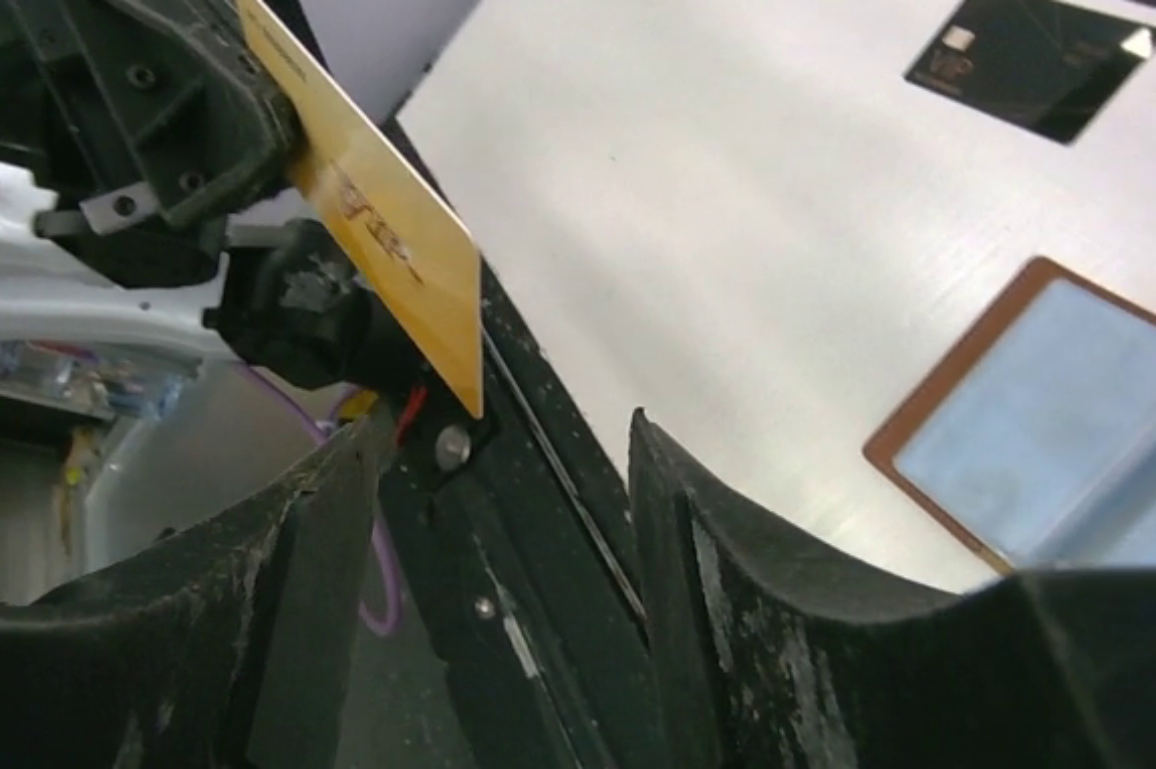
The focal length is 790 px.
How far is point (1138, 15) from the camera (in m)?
0.310
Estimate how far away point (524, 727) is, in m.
0.404
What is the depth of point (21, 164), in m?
0.293
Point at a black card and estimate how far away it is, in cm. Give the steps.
Position in the image: (1040, 63)
Edges: (949, 22), (1115, 88)
Size in pixels = √((1115 - 949)² + (88 - 22)²) = 179 px
Physical size ≈ 8.0 cm
Distance from the camera = focal length · physical size / size in pixels = 790 · 8.0 / 179 = 35.3 cm
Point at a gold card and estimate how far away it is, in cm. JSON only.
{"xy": [395, 228], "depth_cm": 14.5}
